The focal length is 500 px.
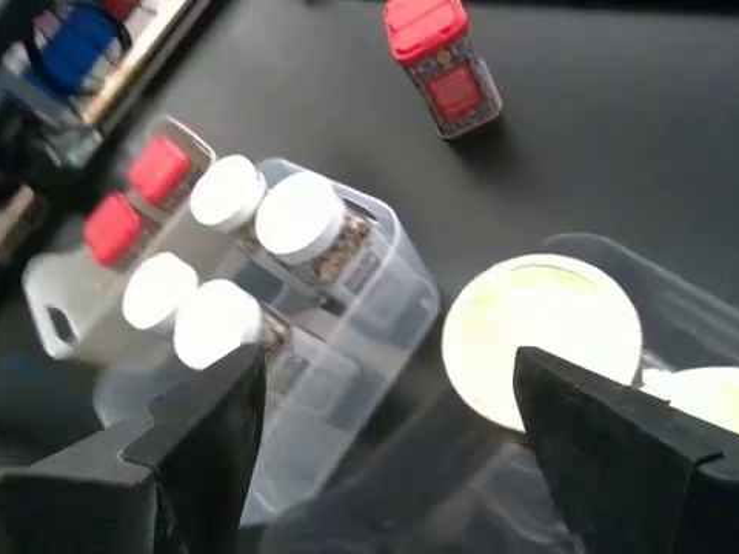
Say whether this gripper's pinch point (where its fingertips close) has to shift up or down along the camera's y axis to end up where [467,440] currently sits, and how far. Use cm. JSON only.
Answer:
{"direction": "down", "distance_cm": 6.8}

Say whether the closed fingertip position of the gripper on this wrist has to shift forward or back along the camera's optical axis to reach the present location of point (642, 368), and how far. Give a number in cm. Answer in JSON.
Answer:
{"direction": "forward", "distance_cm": 3.0}

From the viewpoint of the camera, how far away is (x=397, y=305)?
0.268m

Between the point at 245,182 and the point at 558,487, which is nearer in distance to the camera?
the point at 558,487

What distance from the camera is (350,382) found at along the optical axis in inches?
10.45

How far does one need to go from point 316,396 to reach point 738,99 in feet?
0.902

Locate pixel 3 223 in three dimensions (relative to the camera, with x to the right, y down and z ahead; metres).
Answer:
(-0.530, -0.077, 0.690)

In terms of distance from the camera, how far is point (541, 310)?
6.15 inches

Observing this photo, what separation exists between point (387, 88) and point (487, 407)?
0.342 m

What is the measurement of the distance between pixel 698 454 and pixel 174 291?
0.249 m

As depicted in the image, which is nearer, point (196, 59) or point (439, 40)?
point (439, 40)

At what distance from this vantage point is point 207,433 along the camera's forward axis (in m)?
0.070

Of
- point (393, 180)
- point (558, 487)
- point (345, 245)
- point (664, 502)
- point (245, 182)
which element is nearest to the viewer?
point (664, 502)

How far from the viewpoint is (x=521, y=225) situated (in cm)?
30.7

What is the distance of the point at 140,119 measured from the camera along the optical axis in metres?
0.653

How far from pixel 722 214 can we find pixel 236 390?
0.879ft

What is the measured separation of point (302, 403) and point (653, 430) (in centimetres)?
19.1

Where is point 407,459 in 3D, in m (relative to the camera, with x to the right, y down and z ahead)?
(0.021, 0.102, 0.278)

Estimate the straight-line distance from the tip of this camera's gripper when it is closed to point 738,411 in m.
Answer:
0.084

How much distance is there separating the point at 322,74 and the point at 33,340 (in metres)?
0.433

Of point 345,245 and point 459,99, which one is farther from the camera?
point 459,99

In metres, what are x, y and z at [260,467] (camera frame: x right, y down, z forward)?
(-0.053, 0.092, 0.237)

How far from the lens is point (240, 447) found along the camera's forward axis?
85mm

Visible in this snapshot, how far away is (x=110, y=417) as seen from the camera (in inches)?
11.61

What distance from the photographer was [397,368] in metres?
0.301

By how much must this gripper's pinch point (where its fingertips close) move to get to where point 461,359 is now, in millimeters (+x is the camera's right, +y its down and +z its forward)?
(25, 7, 52)

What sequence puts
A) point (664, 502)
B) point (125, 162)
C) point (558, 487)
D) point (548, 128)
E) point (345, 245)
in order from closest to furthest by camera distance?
point (664, 502) < point (558, 487) < point (345, 245) < point (548, 128) < point (125, 162)
